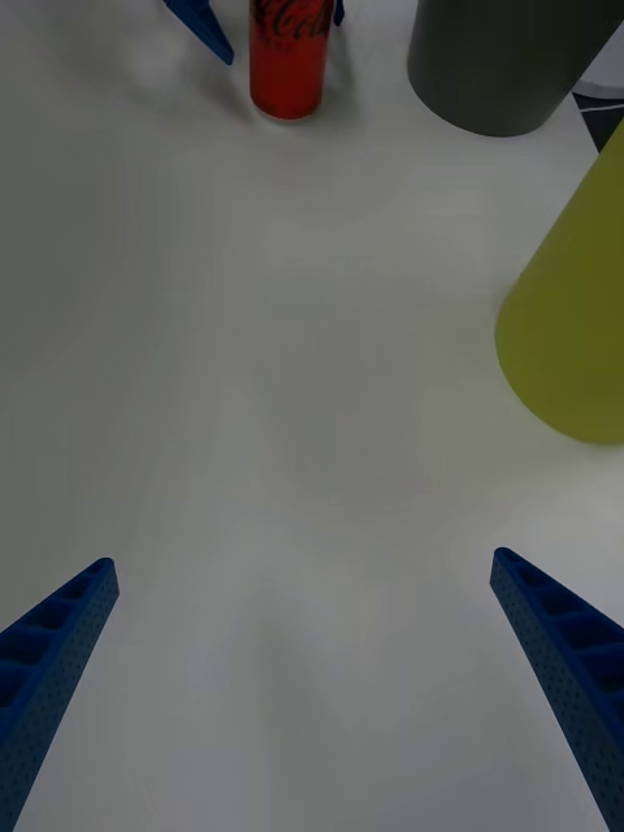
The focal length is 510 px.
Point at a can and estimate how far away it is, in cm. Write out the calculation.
Location: (286, 50)
Edge pixels: (250, 59), (325, 59)
Apparent size = 325 − 250 = 75 px
Physical size ≈ 6.1 cm
Depth = focal length × physical size ÷ apparent size = 510 × 6.1 ÷ 75 = 41.5 cm
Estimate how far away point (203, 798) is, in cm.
26.6
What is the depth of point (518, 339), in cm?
37.2
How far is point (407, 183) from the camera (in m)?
0.45
